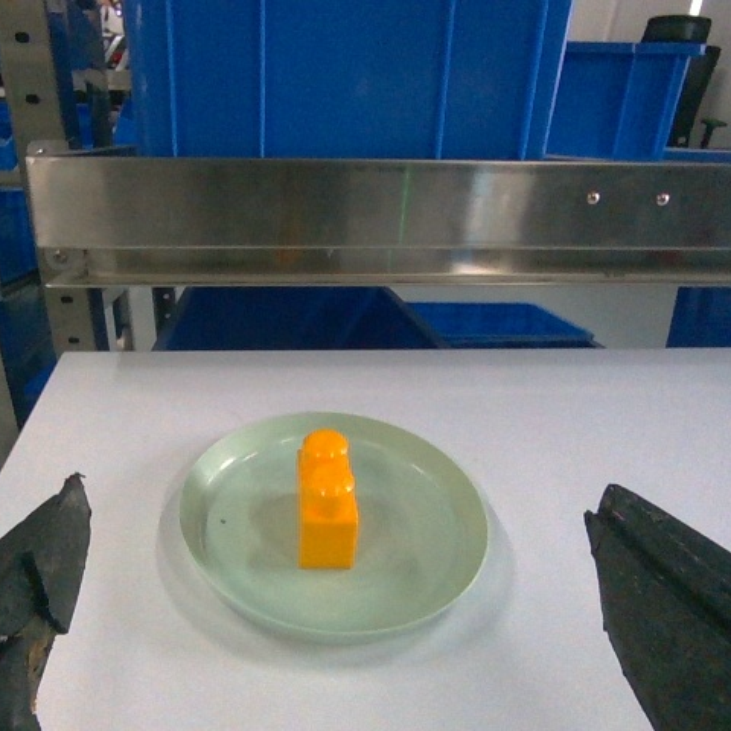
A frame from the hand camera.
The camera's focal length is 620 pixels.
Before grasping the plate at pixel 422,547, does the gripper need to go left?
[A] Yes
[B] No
[B] No
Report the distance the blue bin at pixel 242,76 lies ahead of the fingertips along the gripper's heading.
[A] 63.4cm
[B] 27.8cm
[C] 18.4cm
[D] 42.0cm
[D] 42.0cm
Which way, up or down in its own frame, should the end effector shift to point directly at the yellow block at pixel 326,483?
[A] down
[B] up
[A] down
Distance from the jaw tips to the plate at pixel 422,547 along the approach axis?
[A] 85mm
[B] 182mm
[B] 182mm
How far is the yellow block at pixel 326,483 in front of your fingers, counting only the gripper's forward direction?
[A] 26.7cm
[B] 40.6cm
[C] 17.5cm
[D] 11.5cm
[C] 17.5cm
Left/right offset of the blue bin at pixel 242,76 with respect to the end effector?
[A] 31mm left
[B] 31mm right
[A] 31mm left
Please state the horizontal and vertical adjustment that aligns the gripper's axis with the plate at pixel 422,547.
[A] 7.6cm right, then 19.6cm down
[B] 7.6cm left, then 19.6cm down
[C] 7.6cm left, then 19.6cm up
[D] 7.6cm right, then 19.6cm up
[A] 7.6cm right, then 19.6cm down
